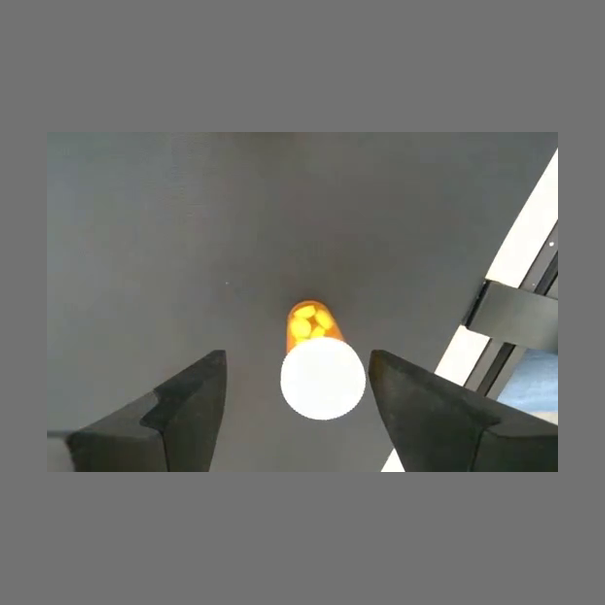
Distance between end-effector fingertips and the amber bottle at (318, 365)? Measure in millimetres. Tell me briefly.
It measures 17 mm.
